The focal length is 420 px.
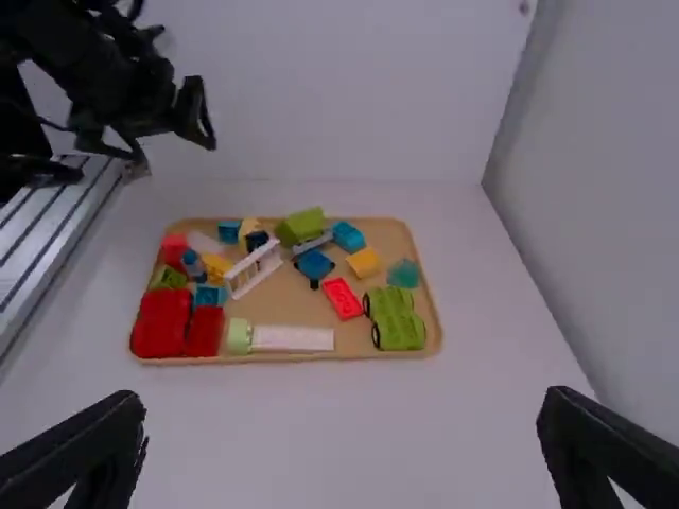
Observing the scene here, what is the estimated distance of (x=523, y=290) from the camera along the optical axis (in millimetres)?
606

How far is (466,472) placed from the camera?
40.7 centimetres

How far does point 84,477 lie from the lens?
0.261 feet

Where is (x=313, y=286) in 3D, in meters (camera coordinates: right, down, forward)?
(-0.037, 0.037, 0.569)

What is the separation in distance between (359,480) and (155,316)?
0.956 feet

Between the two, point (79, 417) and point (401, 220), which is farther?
point (401, 220)

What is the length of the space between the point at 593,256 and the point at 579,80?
0.787 ft

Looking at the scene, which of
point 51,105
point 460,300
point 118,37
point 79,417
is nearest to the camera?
point 79,417

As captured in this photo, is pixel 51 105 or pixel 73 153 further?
pixel 73 153

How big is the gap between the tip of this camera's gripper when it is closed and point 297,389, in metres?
0.385

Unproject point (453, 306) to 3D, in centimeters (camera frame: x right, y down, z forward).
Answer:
(15.4, 6.5, 57.0)

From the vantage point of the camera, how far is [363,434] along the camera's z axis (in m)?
0.429

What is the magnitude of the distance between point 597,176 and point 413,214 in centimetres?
28.7

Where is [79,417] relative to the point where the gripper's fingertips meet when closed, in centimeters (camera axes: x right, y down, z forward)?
(-5.0, -0.5, -1.8)

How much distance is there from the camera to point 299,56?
0.640m

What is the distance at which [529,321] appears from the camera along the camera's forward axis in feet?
1.840

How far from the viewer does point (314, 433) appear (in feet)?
1.399

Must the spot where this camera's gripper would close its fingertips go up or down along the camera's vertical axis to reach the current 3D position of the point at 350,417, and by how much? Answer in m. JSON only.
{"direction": "down", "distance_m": 0.133}

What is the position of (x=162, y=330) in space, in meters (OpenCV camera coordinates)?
(-0.204, 0.081, 0.475)

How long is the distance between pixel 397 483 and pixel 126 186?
2.134 ft

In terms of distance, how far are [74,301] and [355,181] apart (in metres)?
0.499

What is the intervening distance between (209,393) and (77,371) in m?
0.151

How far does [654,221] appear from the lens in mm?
436

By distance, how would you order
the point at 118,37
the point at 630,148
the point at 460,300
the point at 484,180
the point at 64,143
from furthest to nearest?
the point at 484,180, the point at 64,143, the point at 460,300, the point at 630,148, the point at 118,37

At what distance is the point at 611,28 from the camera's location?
0.500 meters

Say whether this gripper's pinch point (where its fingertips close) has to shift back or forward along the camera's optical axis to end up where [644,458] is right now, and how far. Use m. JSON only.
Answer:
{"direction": "back", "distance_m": 0.032}

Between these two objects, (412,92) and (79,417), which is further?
(412,92)
